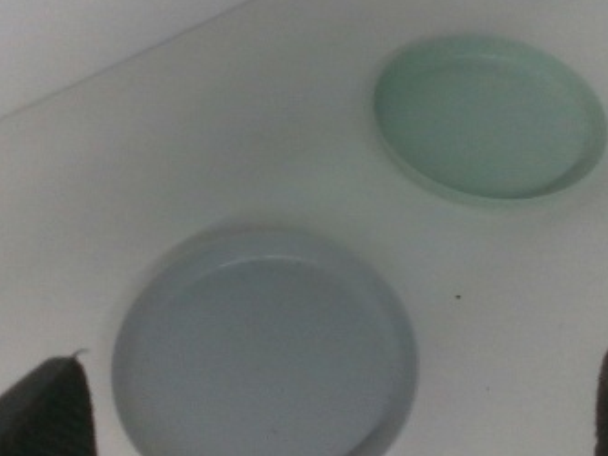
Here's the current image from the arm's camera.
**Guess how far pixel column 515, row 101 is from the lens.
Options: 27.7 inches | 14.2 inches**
27.7 inches

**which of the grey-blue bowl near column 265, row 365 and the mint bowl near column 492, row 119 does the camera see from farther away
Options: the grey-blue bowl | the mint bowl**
the mint bowl

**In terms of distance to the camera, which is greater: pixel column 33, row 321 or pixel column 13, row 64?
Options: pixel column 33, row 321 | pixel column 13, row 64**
pixel column 13, row 64

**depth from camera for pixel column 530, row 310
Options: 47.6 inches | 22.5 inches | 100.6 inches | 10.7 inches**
22.5 inches

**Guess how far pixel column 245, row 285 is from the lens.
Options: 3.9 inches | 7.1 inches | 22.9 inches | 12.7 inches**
22.9 inches

